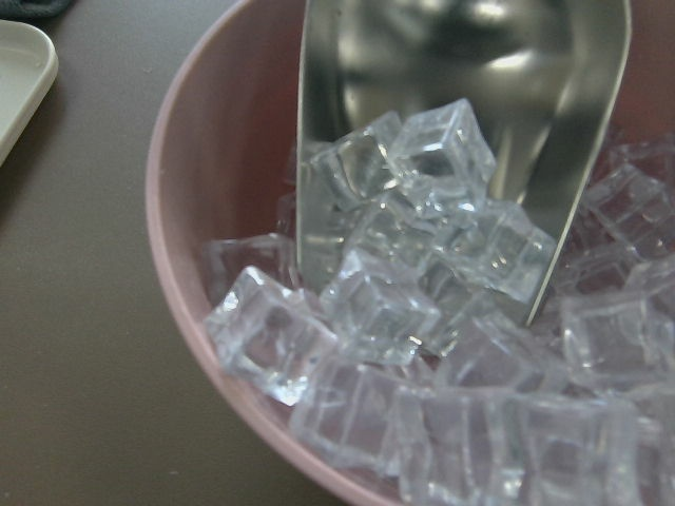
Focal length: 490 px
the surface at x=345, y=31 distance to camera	6.4 inches
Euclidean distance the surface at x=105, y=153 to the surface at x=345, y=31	6.1 inches
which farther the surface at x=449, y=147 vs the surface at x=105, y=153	the surface at x=105, y=153
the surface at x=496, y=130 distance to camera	6.7 inches
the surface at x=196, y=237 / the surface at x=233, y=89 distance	2.3 inches
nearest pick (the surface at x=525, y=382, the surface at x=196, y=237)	the surface at x=525, y=382
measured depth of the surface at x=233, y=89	7.0 inches
